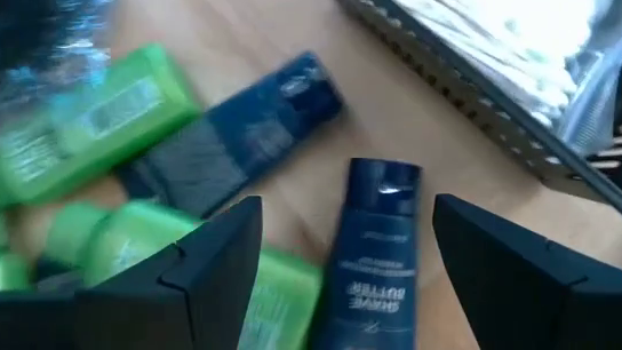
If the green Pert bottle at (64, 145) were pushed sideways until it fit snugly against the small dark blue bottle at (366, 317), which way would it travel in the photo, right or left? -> right
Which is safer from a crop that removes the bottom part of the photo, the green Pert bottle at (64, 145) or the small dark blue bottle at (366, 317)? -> the green Pert bottle
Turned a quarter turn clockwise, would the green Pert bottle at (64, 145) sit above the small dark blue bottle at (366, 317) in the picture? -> yes
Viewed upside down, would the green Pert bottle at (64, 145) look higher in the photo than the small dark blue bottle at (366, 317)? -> no
